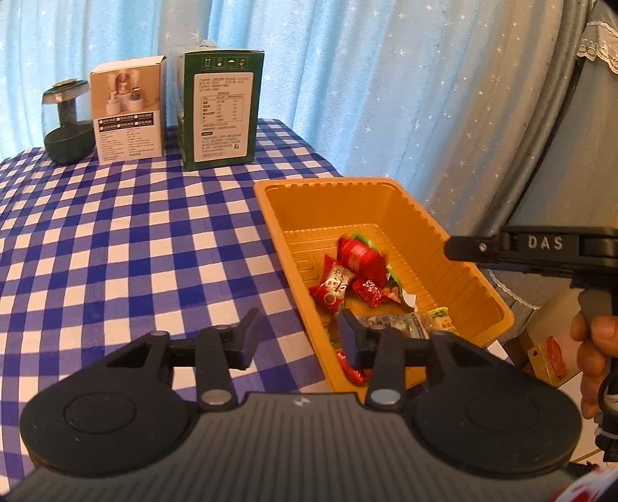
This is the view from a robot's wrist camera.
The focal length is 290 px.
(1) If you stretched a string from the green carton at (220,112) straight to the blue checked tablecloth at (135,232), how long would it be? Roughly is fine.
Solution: 23 centimetres
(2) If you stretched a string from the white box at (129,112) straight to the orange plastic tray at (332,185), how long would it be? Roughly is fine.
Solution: 38 centimetres
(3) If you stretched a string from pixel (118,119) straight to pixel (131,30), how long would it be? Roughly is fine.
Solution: 40 centimetres
